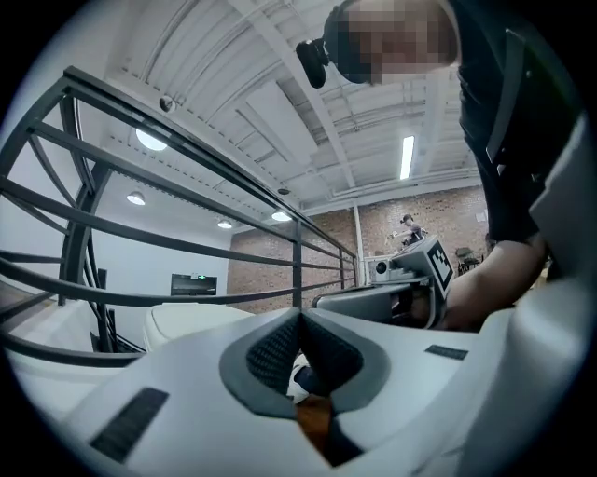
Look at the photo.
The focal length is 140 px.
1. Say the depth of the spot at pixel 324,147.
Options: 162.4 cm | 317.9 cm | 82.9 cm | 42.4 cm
317.9 cm
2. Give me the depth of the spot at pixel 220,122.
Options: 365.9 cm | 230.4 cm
230.4 cm
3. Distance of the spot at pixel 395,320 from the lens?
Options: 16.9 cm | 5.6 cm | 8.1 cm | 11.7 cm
11.7 cm
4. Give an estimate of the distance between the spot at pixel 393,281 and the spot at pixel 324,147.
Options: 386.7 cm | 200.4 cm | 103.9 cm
386.7 cm
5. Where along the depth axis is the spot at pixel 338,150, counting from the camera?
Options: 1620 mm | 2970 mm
2970 mm
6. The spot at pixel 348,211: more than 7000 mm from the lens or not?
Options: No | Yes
No
